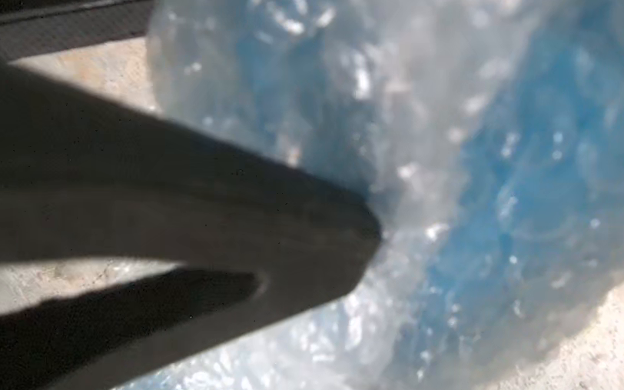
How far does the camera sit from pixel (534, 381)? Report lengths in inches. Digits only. 6.0
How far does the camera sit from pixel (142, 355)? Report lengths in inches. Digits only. 2.9
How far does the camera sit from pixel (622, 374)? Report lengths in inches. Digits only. 5.4
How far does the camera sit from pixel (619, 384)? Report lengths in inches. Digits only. 5.4
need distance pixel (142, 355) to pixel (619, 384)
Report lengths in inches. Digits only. 5.1
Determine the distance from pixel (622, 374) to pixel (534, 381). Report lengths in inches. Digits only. 1.0
